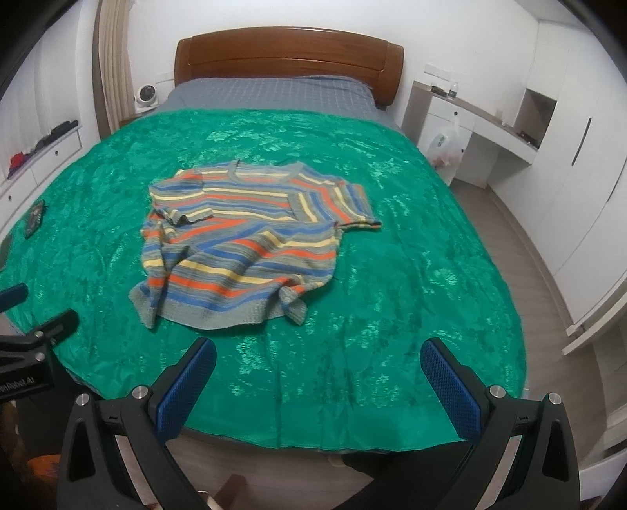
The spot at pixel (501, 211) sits 185.7 cm from the camera.
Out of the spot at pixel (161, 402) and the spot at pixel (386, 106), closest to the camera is the spot at pixel (161, 402).
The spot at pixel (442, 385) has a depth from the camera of 8.5 cm.
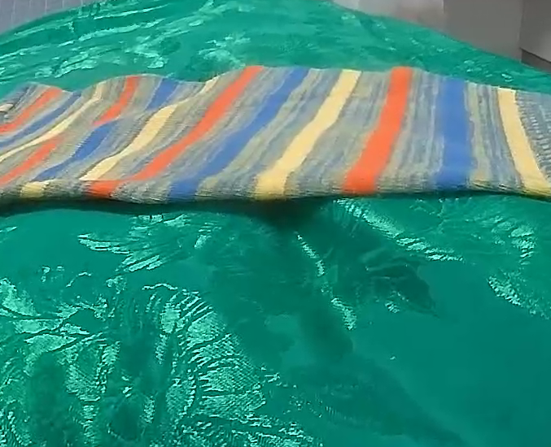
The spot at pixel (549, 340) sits 10.8 cm from the camera.
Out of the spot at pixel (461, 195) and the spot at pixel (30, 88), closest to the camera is the spot at pixel (461, 195).
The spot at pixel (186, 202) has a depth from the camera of 18.3 cm.
